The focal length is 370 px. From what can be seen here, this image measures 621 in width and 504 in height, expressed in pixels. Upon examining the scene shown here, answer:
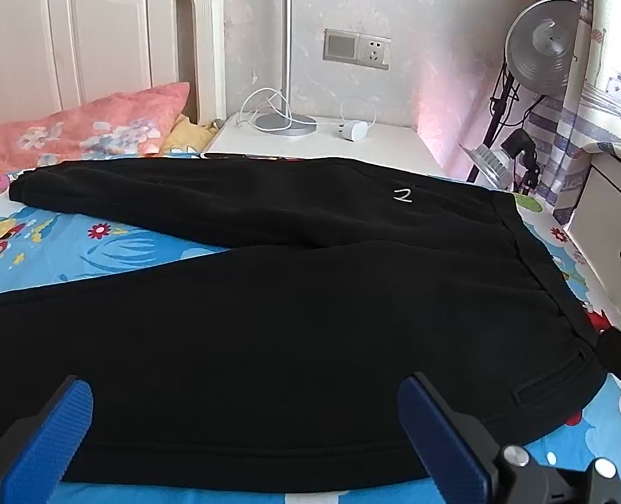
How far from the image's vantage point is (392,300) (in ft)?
1.156

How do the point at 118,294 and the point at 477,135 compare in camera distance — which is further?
the point at 477,135

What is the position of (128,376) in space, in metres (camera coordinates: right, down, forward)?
(-0.145, 0.101, 0.263)

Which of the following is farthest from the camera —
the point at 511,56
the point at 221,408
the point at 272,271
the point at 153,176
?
the point at 511,56

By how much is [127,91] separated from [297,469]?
1.024 m

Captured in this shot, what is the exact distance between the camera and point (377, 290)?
0.359 m

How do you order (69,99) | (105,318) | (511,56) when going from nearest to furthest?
(105,318), (511,56), (69,99)

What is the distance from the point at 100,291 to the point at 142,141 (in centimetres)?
44.8

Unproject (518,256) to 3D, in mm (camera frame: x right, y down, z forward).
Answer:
(273, 1, 431)

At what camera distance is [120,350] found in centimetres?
28.2

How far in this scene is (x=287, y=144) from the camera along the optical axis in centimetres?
79.1

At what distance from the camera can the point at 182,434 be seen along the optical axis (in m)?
0.231

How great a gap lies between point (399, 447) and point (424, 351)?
9.5 centimetres

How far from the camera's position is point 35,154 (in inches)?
25.47

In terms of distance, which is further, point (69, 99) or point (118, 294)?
point (69, 99)

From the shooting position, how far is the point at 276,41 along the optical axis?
866 mm

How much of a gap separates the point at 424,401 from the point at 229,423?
0.622 ft

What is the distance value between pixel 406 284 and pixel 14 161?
852 mm

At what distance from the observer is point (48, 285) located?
0.333 meters

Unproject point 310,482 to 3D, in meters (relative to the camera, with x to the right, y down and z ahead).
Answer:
(0.006, 0.157, 0.220)

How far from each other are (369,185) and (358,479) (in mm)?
404

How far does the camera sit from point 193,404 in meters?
0.252

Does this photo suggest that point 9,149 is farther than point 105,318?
Yes
